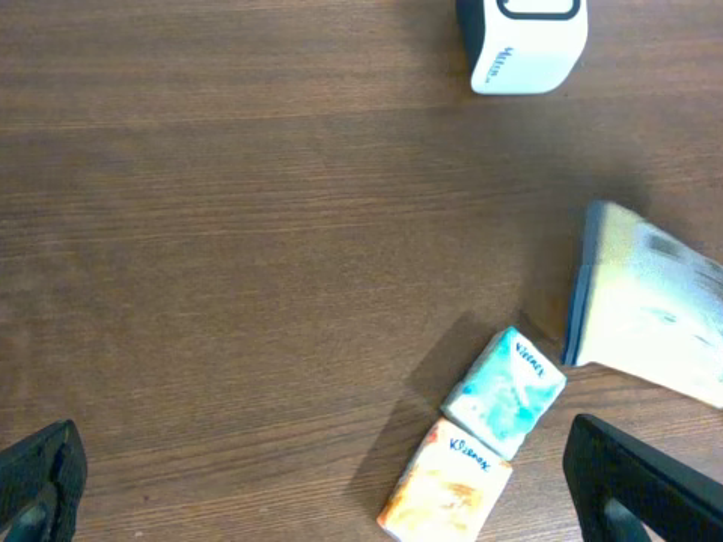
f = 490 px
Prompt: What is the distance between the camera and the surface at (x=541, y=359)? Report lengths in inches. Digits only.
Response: 13.5

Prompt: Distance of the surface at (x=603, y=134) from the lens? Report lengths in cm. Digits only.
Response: 46.2

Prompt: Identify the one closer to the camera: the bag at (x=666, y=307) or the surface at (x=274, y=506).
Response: surface at (x=274, y=506)

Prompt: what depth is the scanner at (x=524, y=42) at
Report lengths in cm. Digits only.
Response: 40.6

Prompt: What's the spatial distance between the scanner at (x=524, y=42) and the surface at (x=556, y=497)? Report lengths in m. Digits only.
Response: 0.347

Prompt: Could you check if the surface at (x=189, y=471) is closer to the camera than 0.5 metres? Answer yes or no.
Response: Yes.

